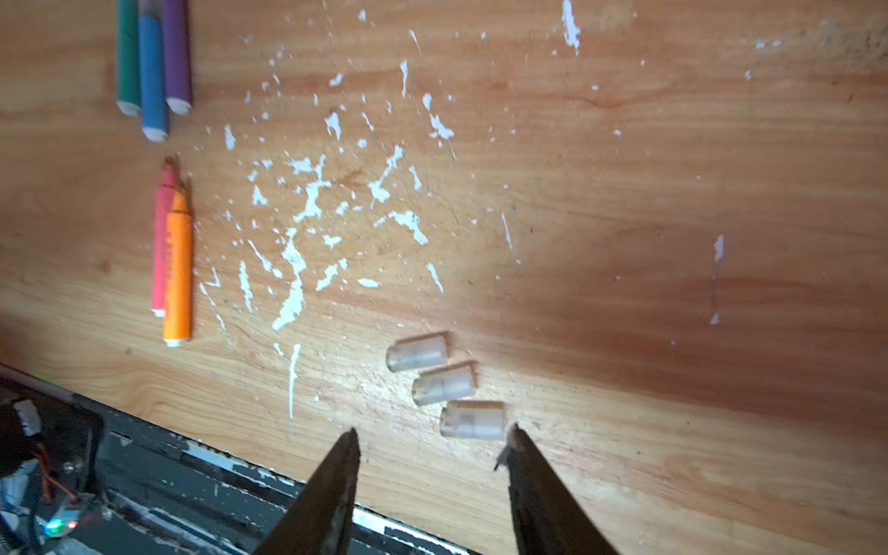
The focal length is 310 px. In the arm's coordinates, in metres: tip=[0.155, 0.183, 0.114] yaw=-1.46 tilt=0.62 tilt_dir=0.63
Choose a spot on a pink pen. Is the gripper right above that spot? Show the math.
Pink pen: at (171, 176)
Where the gripper would land: (484, 368)
Offset right in the picture ≈ -0.254 m
Offset up in the picture ≈ 0.133 m
Picture right, in the arm's axes = (cos(yaw), sin(yaw)) = (cos(-1.46), sin(-1.46)) = (0.111, -0.994)
Picture up, in the arm's axes = (-sin(yaw), cos(yaw)) = (0.994, 0.111)
Move = offset right × picture right + offset up × picture up = -0.254 × (0.111, -0.994) + 0.133 × (0.994, 0.111) = (0.104, 0.267) m
Goal = tip + move = (0.155, 0.183) + (0.104, 0.267) = (0.259, 0.450) m
Length of the move = √(0.104² + 0.267²) = 0.287 m
Lined up (within 0.02 m)? 0.287 ≥ 0.02, so no
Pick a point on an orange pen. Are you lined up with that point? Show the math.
Orange pen: at (177, 318)
Where the gripper would land: (484, 368)
Offset right in the picture ≈ -0.238 m
Offset up in the picture ≈ 0.023 m
Picture right, in the arm's axes = (cos(yaw), sin(yaw)) = (cos(-1.46), sin(-1.46)) = (0.111, -0.994)
Picture up, in the arm's axes = (-sin(yaw), cos(yaw)) = (0.994, 0.111)
Move = offset right × picture right + offset up × picture up = -0.238 × (0.111, -0.994) + 0.023 × (0.994, 0.111) = (-0.004, 0.239) m
Goal = tip + move = (0.155, 0.183) + (-0.004, 0.239) = (0.151, 0.422) m
Length of the move = √((-0.004)² + 0.239²) = 0.239 m
Lined up (within 0.02 m)? 0.239 ≥ 0.02, so no
